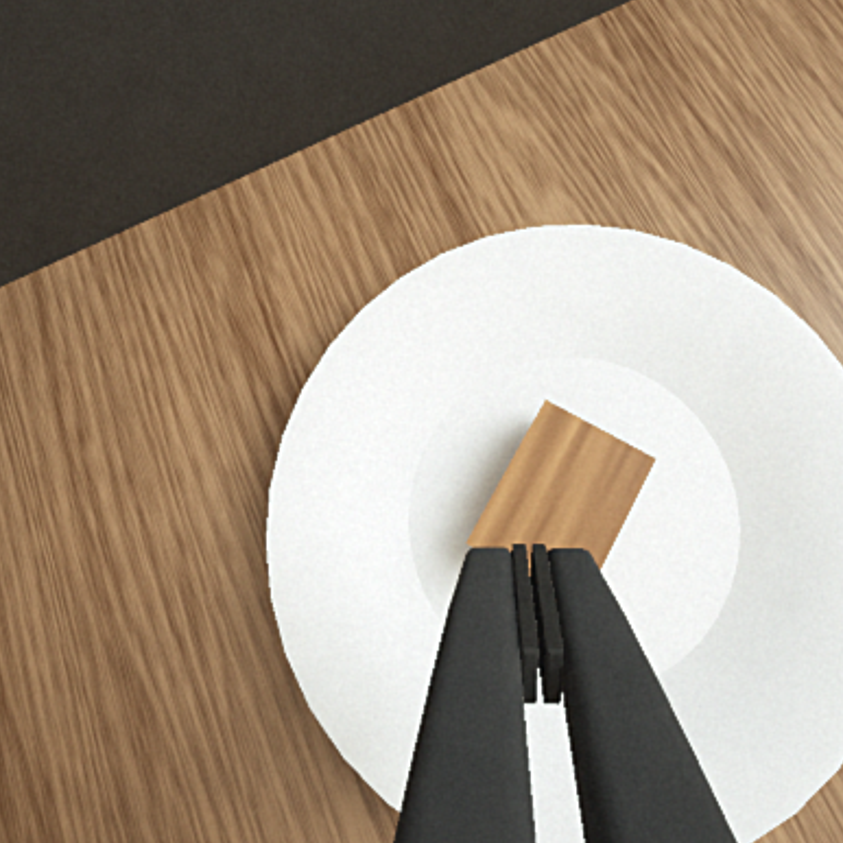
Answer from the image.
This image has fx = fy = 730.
Input: Tell me how much farther the gripper must advance to line up with the block at (564,488). (Unit: millimetres)
Output: 53 millimeters ahead.
Input: Say whether I should move up or down, in my camera's view, to point at pixel (103,702).
Output: That's a move down.
Input: What left-right shift would put the TCP in line with the plate at (702,560) (millimetres)?
Output: For the plate at (702,560): 49 millimeters right.
